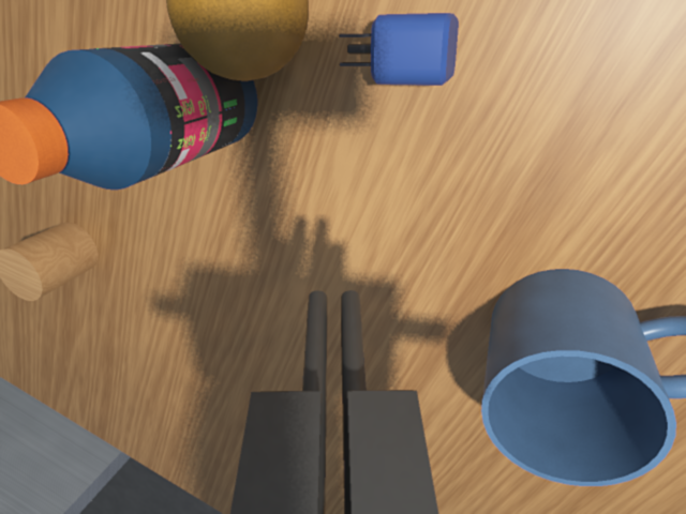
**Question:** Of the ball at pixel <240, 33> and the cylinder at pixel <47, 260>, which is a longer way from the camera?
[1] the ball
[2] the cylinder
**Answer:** 2

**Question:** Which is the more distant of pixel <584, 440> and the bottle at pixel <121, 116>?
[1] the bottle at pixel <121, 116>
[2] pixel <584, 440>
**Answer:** 2

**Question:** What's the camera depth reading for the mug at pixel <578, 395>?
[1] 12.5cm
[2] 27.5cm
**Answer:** 2

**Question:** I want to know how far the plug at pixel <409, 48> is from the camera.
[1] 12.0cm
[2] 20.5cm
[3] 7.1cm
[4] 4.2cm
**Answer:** 2

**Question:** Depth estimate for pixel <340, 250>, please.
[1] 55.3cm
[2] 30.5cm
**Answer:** 2

